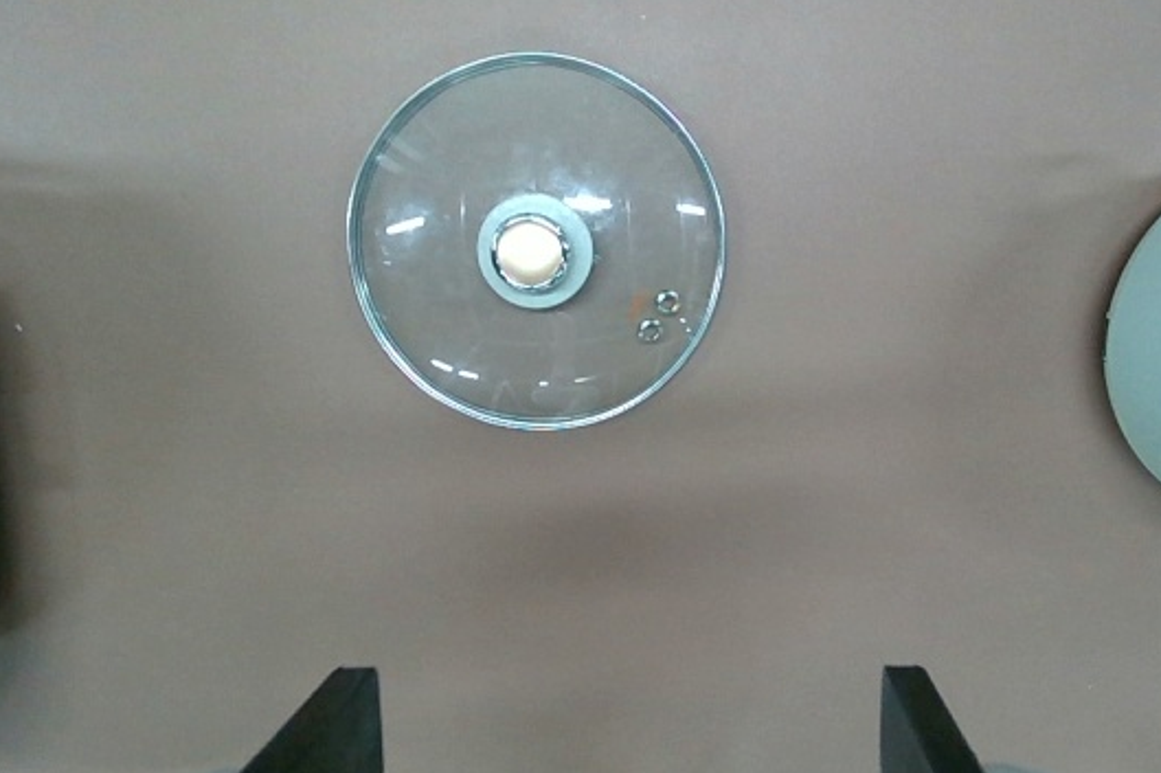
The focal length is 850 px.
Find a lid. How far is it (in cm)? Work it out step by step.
Location: (536, 218)
Opposite edges: (536, 53), (536, 427)
Span in pixels = 427 − 53 = 374 px
Actual span ≈ 23.8 cm
Depth = focal length × actual span ÷ span in pixels = 850 × 23.8 ÷ 374 = 54.1 cm
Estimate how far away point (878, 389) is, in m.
0.579
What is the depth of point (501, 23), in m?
0.524
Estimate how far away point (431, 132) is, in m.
0.532
